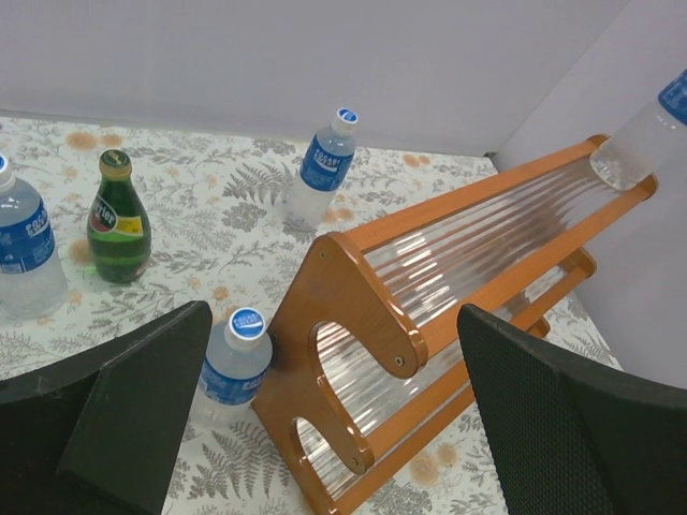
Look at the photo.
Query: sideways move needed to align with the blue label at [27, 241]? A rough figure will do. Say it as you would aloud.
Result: twenty-eight centimetres to the left
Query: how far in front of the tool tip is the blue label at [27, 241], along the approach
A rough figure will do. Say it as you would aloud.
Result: seventeen centimetres
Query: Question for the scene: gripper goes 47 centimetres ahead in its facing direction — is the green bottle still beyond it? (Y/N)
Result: N
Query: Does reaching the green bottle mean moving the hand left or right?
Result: left
